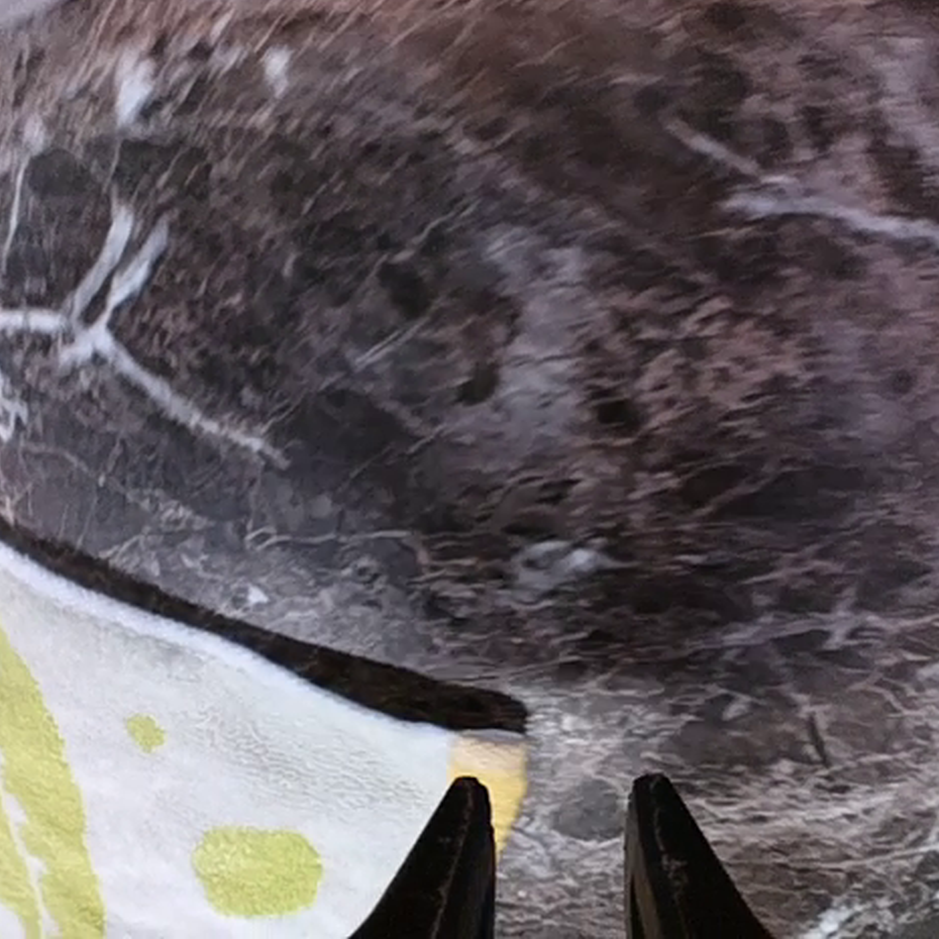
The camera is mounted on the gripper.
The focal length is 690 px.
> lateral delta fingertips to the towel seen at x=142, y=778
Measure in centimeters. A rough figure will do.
9 centimeters left
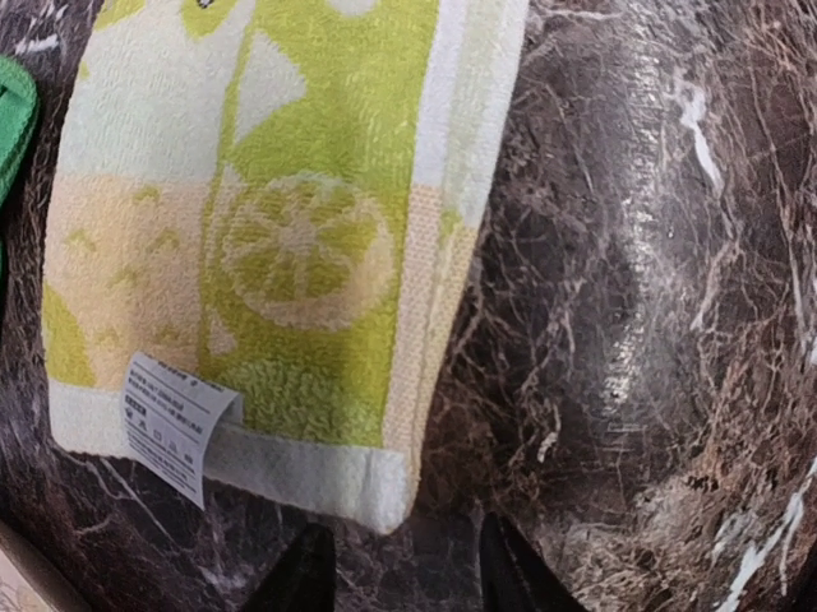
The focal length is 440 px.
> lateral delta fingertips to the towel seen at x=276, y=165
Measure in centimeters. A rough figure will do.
3 centimeters left
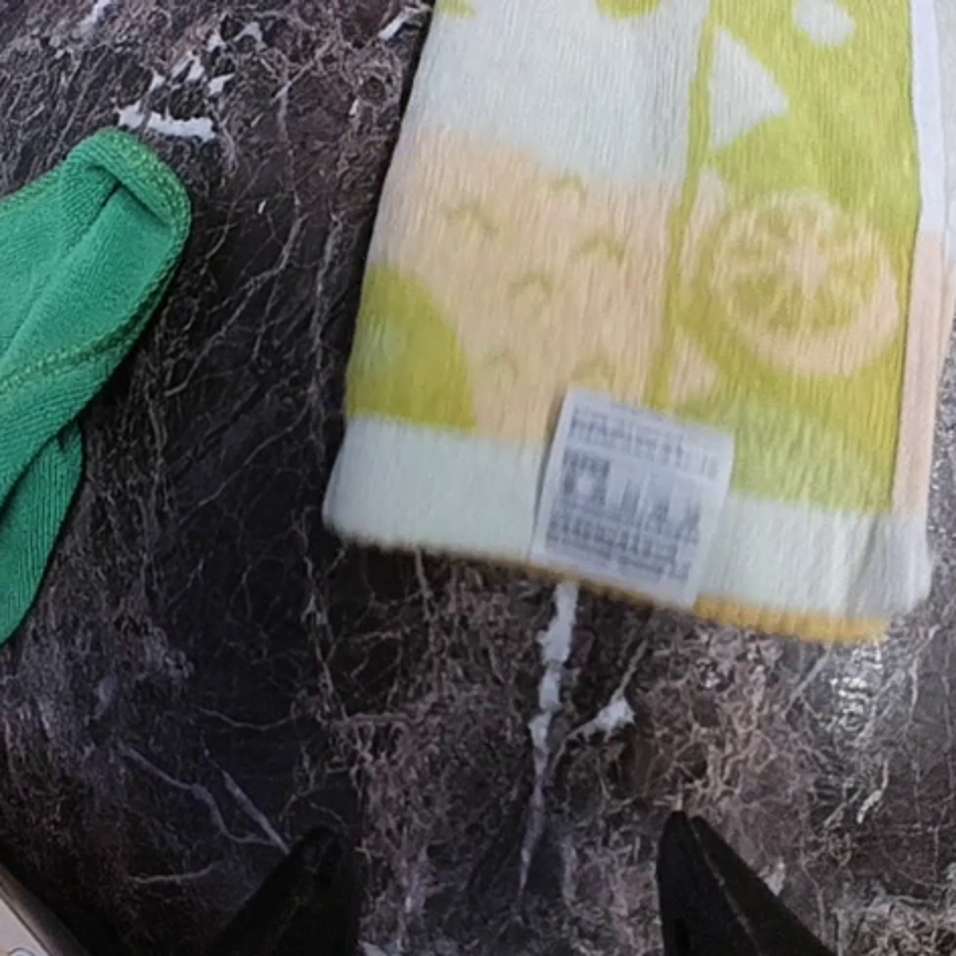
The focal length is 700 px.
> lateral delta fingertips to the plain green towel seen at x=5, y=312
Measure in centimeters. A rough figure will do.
13 centimeters left
